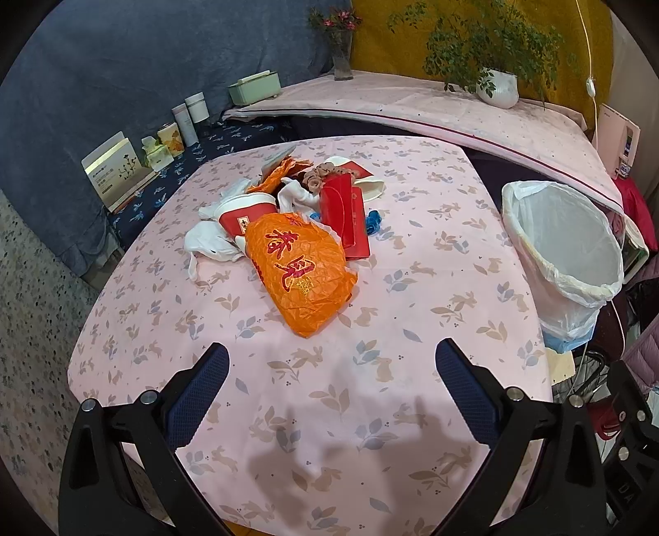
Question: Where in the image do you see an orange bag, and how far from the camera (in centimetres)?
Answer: (300, 273), 30.3 cm

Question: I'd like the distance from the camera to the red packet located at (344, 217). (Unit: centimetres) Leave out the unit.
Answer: 34.2

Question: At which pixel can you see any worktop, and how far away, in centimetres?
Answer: (412, 412), 23.4 cm

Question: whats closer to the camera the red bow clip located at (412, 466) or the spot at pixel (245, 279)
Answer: Can't see any red bow clip

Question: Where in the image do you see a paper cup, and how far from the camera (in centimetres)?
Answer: (243, 212), 43.6 cm

